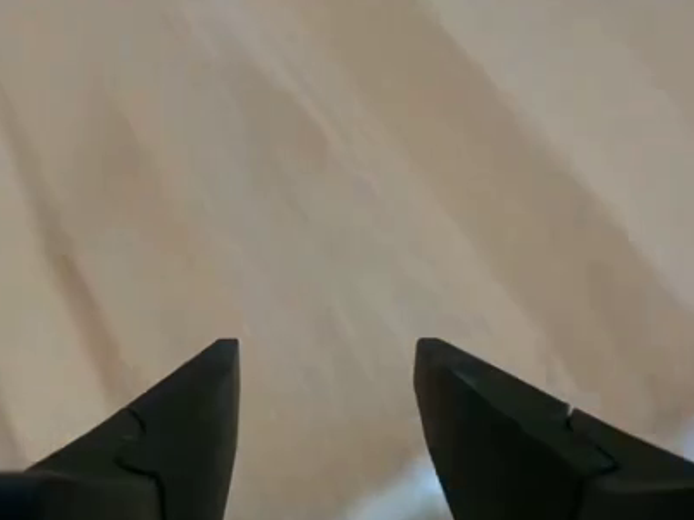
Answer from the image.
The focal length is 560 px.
Estimate the true distance between the spot at pixel (42, 445) and the spot at pixel (491, 236). [centimetres] Leave out the unit.
=> 19.3
The spot at pixel (514, 167) is how far from the camera? [centimetres] Leave out the unit.
=> 23.4
Guess how far the spot at pixel (624, 191) is from the lens. [centimetres] Leave out the unit.
=> 22.9
Judging by depth only, is the spot at pixel (26, 104) nearer to the viewer than the spot at pixel (307, 298)?
=> no
